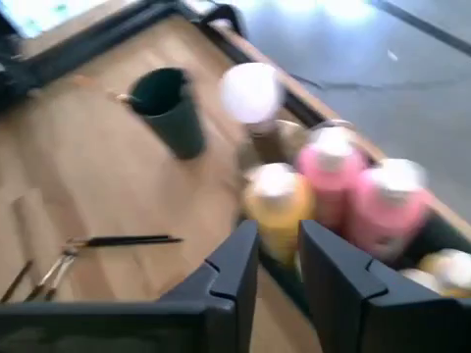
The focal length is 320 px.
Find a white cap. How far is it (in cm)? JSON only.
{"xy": [251, 89], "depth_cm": 29.4}
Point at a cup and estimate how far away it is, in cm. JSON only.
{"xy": [160, 94], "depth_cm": 40.3}
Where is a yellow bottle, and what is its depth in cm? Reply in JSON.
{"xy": [278, 192], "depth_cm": 21.2}
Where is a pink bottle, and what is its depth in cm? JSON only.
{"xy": [391, 196], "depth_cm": 20.5}
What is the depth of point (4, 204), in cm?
46.0
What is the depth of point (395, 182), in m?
0.201
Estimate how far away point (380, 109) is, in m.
1.478
